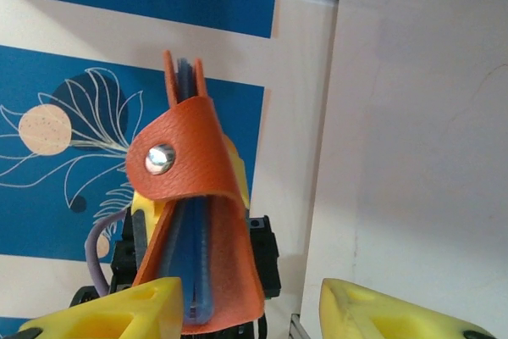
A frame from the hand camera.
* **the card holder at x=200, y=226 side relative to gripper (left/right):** Left.
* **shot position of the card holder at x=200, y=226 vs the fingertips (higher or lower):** Higher.
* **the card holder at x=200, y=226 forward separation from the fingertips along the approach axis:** 0.023 metres.
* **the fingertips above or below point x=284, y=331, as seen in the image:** Above.
